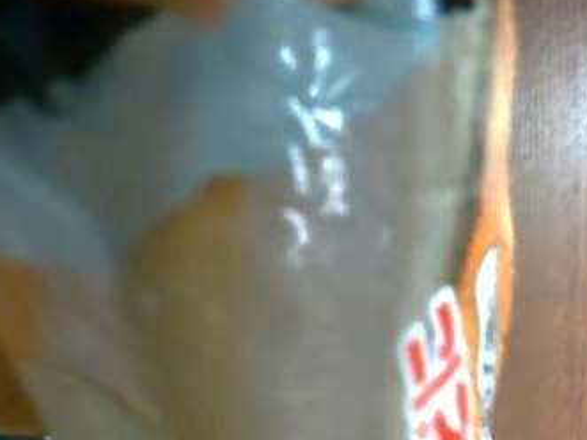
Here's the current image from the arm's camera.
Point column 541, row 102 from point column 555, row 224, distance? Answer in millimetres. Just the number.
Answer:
39
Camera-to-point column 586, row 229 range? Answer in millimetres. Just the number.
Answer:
182
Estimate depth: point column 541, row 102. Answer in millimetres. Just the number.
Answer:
179
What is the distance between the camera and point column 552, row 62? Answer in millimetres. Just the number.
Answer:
178
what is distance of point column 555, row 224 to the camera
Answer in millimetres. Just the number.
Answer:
182
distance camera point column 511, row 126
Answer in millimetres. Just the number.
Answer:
179
